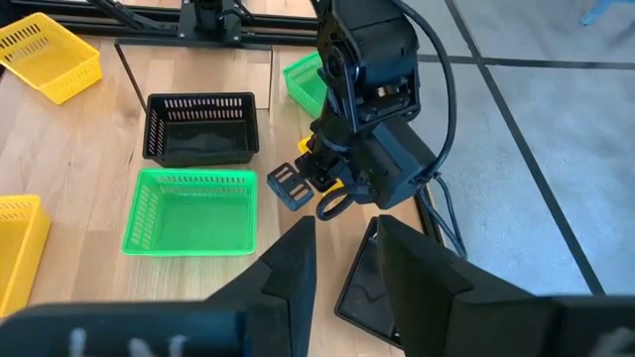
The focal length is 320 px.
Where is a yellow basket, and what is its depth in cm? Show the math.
Position in the image: (50, 58)
Endpoints: (28, 84), (67, 30)
Apparent size = √((67 − 28)² + (84 − 30)²) = 67 px
Real size ≈ 11.8 cm
Depth = focal length × real size ÷ apparent size = 320 × 11.8 ÷ 67 = 56.4 cm
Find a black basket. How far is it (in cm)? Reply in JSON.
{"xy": [201, 125], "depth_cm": 54.6}
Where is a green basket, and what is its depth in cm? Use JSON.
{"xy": [192, 218], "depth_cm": 47.8}
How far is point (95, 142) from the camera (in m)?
0.538
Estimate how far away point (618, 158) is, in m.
2.027
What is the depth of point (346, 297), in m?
0.479
